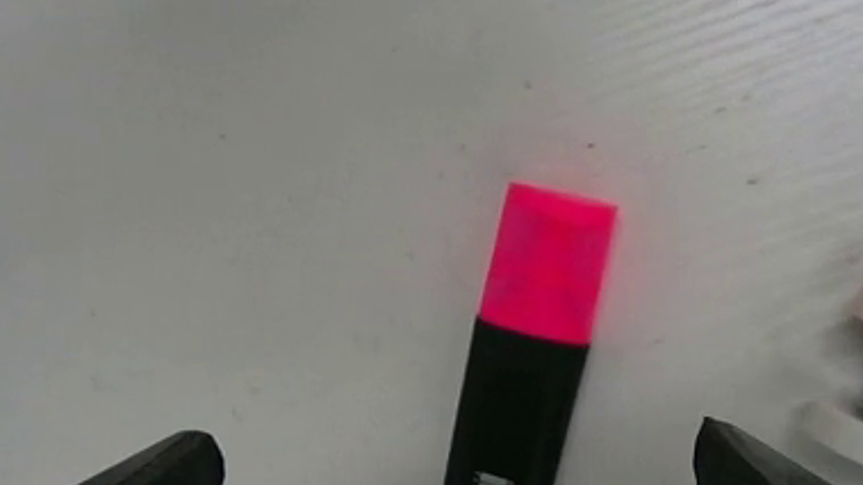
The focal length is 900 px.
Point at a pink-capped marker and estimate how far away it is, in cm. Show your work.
Pixel: (552, 251)
Edges: (463, 393), (570, 417)
Apparent size = √((570 - 463)² + (417 - 393)²) = 110 px
Physical size ≈ 2.5 cm
Distance from the camera = focal length × physical size / apparent size = 900 × 2.5 / 110 = 20.5 cm
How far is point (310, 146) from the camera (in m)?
0.23
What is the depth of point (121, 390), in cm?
25.0
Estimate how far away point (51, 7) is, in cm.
24.3
